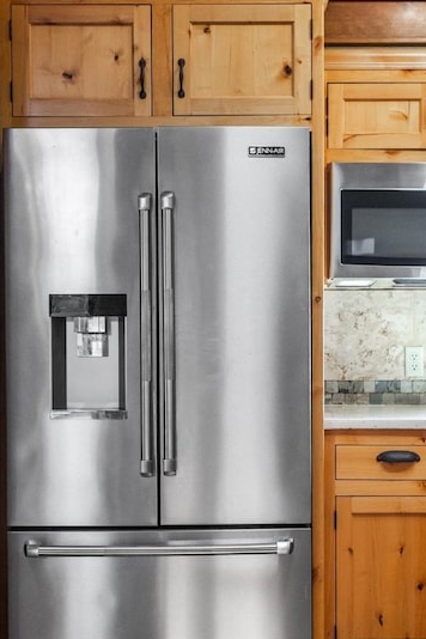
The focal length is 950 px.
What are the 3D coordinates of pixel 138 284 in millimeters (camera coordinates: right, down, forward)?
(-225, -108, 2876)

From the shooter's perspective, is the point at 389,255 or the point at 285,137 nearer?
the point at 285,137

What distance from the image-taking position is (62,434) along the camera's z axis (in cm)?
290

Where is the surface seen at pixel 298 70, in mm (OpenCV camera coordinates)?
(265, -777, 2897)

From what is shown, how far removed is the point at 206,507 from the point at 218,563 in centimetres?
17

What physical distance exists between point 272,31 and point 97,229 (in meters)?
0.82

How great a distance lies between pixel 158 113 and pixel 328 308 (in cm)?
122

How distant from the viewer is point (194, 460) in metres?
2.90

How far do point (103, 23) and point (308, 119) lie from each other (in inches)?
27.7

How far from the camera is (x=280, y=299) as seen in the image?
113 inches

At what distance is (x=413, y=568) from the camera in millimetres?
3141

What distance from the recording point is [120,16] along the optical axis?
2917mm

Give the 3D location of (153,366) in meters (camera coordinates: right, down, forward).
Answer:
(-0.18, 0.14, 2.88)

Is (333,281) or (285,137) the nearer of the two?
(285,137)

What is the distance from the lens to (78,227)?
288cm

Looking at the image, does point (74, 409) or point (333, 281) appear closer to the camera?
point (74, 409)

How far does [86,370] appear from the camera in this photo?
9.56ft

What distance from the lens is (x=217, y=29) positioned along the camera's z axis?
9.55 feet

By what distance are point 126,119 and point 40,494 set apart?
1.17 metres

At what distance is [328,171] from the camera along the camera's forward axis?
11.2 feet

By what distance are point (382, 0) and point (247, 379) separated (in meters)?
1.63
